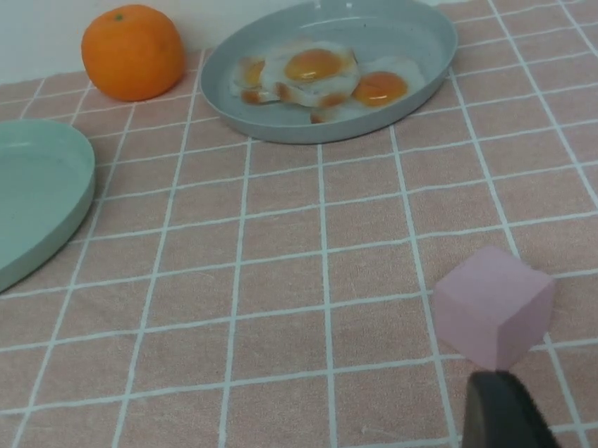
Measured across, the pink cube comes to 5.3 cm.
